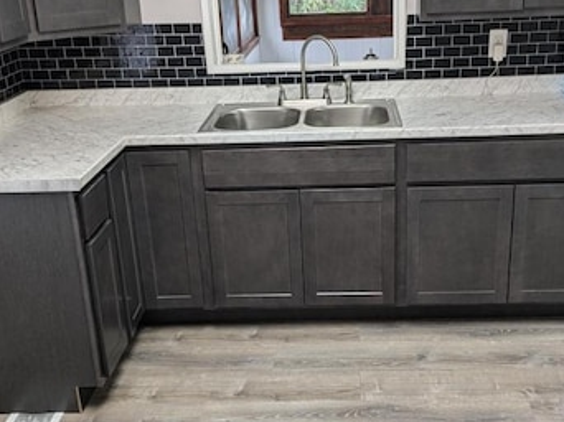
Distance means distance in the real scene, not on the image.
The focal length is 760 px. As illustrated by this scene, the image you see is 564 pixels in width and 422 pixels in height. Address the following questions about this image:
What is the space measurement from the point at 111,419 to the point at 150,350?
0.48m

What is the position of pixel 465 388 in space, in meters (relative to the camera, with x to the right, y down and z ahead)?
(0.66, 0.63, 2.65)

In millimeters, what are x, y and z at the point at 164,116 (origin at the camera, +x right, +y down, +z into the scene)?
(-494, -398, 3224)

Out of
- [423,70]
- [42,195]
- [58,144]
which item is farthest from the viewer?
[423,70]

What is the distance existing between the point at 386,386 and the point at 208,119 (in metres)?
1.29

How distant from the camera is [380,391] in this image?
2665 millimetres

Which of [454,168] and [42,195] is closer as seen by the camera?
[42,195]

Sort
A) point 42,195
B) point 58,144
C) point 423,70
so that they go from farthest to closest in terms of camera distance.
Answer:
point 423,70
point 58,144
point 42,195

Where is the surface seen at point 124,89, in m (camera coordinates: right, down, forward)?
(-0.70, -0.54, 3.42)

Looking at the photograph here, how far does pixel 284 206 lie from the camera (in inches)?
117

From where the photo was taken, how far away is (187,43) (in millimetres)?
3367

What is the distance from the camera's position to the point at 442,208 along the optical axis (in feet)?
9.53

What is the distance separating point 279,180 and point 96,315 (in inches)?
33.7

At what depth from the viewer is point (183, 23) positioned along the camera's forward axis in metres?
3.34

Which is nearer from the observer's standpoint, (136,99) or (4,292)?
(4,292)

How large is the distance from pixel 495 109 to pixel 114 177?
1524 millimetres

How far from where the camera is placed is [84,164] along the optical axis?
8.28 ft

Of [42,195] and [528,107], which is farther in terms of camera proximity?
[528,107]

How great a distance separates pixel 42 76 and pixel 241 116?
0.92 meters

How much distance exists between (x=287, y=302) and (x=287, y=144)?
2.20 feet

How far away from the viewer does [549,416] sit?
8.07ft

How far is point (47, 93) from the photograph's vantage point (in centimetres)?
344

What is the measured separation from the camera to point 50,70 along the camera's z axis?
11.2 feet
